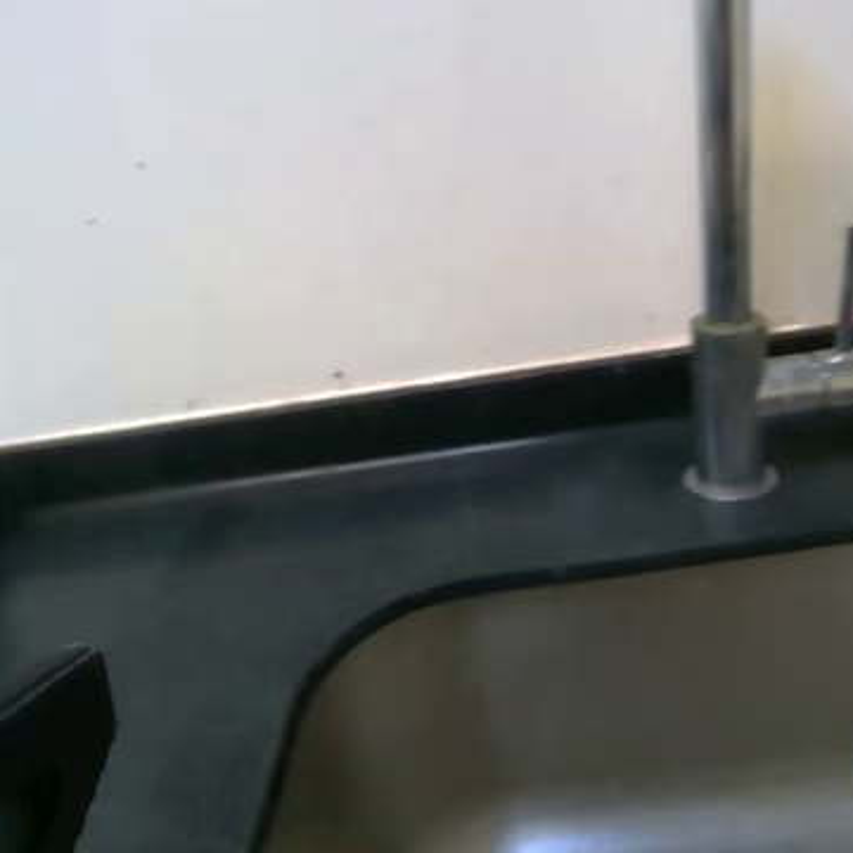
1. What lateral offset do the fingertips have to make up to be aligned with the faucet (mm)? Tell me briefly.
Roughly 123mm to the right.
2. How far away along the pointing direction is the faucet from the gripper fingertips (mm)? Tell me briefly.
I'd say 276mm.
